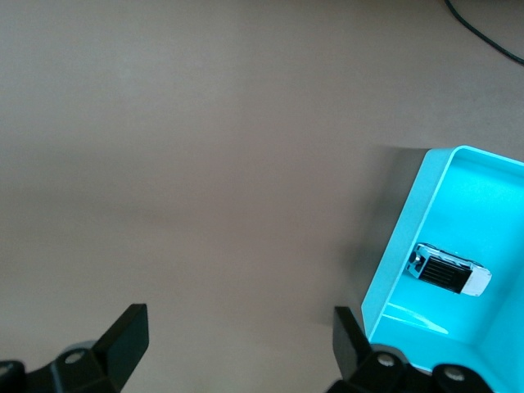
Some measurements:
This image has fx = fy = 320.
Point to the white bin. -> not visible
